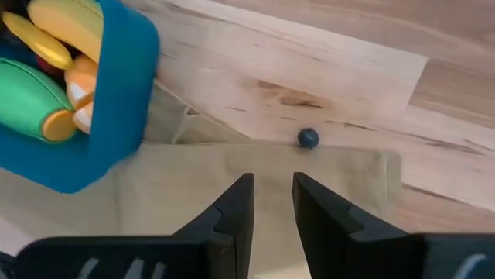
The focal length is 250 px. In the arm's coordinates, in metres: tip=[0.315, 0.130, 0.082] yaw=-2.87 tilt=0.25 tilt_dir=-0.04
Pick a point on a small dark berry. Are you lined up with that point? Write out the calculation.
Small dark berry: pixel (308, 138)
Going straight down, the gripper lands at: (294, 132)
Gap right in the image ~ 0.011 m
Gap up in the image ~ -0.001 m
Image right, in the arm's axes = (cos(yaw), sin(yaw)) = (cos(-2.87), sin(-2.87)) = (-0.963, -0.268)
Image up, in the arm's axes = (-sin(yaw), cos(yaw)) = (0.268, -0.963)
Move = gap right * image right + gap up * image up = 0.011 * (-0.963, -0.268) + (-0.001) * (0.268, -0.963) = (-0.011, -0.002) m
Goal = tip + move = (0.315, 0.130) + (-0.011, -0.002) = (0.304, 0.128) m
Distance to move = sqrt((-0.011)**2 + (-0.002)**2) = 0.011 m
Lined up (within 0.02 m)? 0.011 < 0.02, so yes
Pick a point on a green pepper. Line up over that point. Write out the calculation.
Green pepper: pixel (27, 101)
Going straight down, the gripper lands at: (294, 132)
Gap right in the image ~ -0.188 m
Gap up in the image ~ 0.025 m
Image right, in the arm's axes = (cos(yaw), sin(yaw)) = (cos(-2.87), sin(-2.87)) = (-0.963, -0.268)
Image up, in the arm's axes = (-sin(yaw), cos(yaw)) = (0.268, -0.963)
Move = gap right * image right + gap up * image up = -0.188 * (-0.963, -0.268) + 0.025 * (0.268, -0.963) = (0.188, 0.026) m
Goal = tip + move = (0.315, 0.130) + (0.188, 0.026) = (0.503, 0.156) m
Distance to move = sqrt(0.188**2 + 0.026**2) = 0.190 m
Already lined up (within 0.02 m)? 0.190 >= 0.02, so no
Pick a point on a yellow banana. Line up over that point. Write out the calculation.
Yellow banana: pixel (66, 24)
Going straight down, the gripper lands at: (294, 132)
Gap right in the image ~ -0.153 m
Gap up in the image ~ 0.077 m
Image right, in the arm's axes = (cos(yaw), sin(yaw)) = (cos(-2.87), sin(-2.87)) = (-0.963, -0.268)
Image up, in the arm's axes = (-sin(yaw), cos(yaw)) = (0.268, -0.963)
Move = gap right * image right + gap up * image up = -0.153 * (-0.963, -0.268) + 0.077 * (0.268, -0.963) = (0.168, -0.033) m
Goal = tip + move = (0.315, 0.130) + (0.168, -0.033) = (0.483, 0.097) m
Distance to move = sqrt(0.168**2 + (-0.033)**2) = 0.171 m
Already lined up (within 0.02 m)? 0.171 >= 0.02, so no
